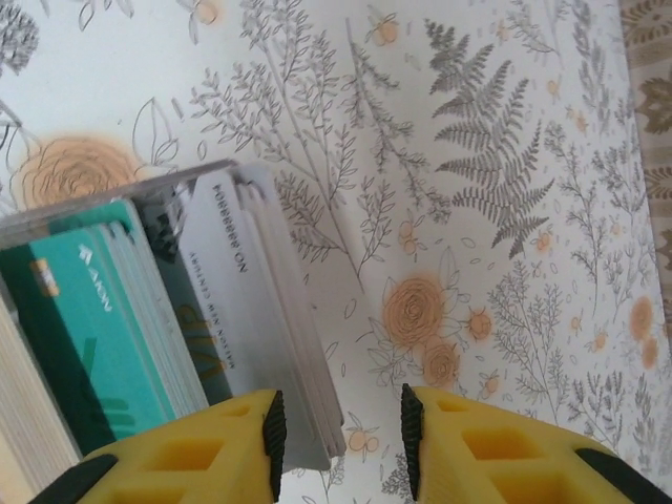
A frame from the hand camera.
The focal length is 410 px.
The depth offset of the surface at (543, 321) relative to the surface at (219, 447) is 229 mm.
Looking through the camera, the surface at (229, 173) is about 109 mm away.
In this image, the depth of the surface at (375, 239) is roughly 220 mm.
The distance from the camera to the surface at (646, 276) is 367 mm.
The surface at (90, 266) appears at a camera distance of 105 mm.
Straight-line distance, the surface at (543, 321) to the surface at (231, 231): 264 mm.
From where the picture was taken, the surface at (231, 231) is about 112 mm away.
